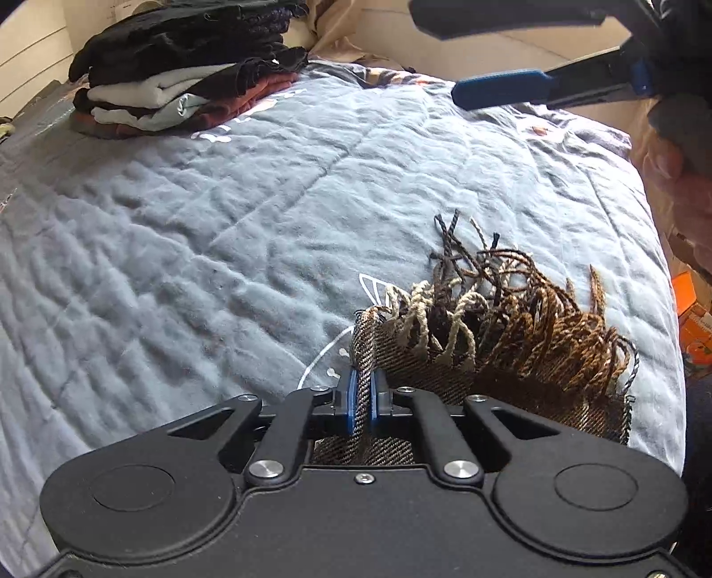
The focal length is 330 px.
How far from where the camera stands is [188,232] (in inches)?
8.98

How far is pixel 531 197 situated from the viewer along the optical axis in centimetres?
28.1

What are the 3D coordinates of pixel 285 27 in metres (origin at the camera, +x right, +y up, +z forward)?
(-0.122, 0.410, 0.381)

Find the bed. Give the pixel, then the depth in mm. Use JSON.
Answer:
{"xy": [178, 245], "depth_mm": 221}

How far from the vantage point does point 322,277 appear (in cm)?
21.0

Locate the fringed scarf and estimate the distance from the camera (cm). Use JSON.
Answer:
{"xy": [512, 356], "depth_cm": 15.4}

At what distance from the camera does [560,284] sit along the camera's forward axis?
21.6 centimetres

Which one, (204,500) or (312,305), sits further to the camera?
(312,305)

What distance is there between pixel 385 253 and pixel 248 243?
96mm

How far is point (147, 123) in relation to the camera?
31.8 centimetres

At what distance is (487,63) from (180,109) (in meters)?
1.098

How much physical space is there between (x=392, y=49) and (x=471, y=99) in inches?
46.79

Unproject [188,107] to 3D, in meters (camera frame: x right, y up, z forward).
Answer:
(-0.214, 0.225, 0.317)

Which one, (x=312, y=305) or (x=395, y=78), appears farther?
(x=395, y=78)

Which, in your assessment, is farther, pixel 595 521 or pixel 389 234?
pixel 389 234

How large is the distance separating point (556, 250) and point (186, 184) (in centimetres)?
32.8

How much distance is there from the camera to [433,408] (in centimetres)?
9.1

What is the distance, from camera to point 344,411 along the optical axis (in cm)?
10.1

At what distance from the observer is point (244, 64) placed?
32.4cm
